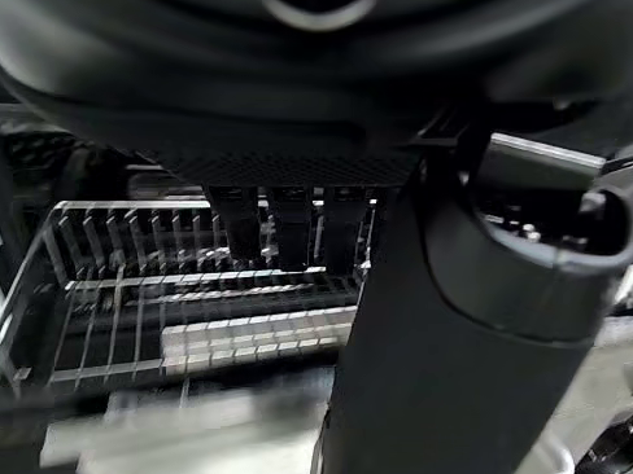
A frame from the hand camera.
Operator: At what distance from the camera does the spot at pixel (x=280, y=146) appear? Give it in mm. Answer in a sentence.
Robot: The spot at pixel (x=280, y=146) lies at roughly 73 mm from the camera.
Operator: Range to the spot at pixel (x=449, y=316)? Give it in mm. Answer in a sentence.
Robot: The distance between the lens and the spot at pixel (x=449, y=316) is 71 mm.
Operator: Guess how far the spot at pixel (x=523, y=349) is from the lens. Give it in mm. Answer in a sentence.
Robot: The spot at pixel (x=523, y=349) sits 68 mm from the camera.
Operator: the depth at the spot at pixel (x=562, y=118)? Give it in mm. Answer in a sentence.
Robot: From the lens, the spot at pixel (x=562, y=118) is about 64 mm away.
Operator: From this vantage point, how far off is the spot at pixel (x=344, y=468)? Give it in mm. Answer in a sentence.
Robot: Seen from the camera, the spot at pixel (x=344, y=468) lies at a depth of 100 mm.
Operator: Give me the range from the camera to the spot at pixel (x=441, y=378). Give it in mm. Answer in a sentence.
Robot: The camera sees the spot at pixel (x=441, y=378) at a depth of 76 mm.
